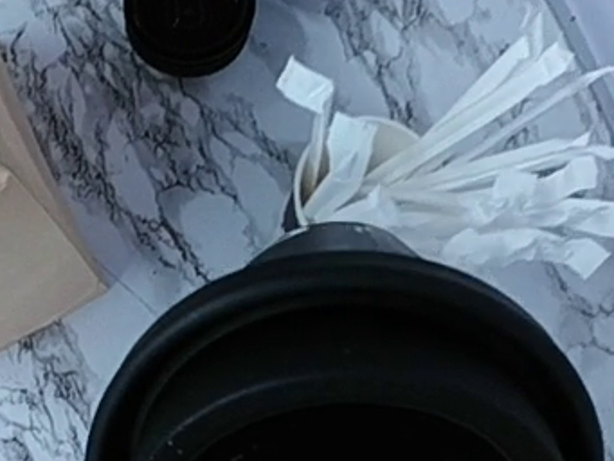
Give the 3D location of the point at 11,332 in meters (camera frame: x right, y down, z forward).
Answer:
(-0.172, 0.058, 0.330)

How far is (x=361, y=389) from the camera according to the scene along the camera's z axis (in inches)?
2.95

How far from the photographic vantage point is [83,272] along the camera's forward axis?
0.30 metres

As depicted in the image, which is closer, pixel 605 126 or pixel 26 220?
pixel 26 220

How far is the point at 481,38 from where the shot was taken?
0.50m

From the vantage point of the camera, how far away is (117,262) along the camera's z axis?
15.67 inches

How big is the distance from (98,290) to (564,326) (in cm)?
35.1

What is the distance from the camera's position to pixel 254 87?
0.45m

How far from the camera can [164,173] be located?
41.7cm

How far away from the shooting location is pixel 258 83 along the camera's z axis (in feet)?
1.46

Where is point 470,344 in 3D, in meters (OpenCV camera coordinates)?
(0.024, 0.017, 0.087)

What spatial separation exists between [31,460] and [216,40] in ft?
0.99

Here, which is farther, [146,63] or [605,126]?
[605,126]

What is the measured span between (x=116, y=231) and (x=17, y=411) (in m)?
0.14

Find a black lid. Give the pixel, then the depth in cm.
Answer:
(189, 11), 41.0 cm

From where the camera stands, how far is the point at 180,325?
88mm

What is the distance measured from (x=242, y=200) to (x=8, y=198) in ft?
0.88

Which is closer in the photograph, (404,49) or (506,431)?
(506,431)
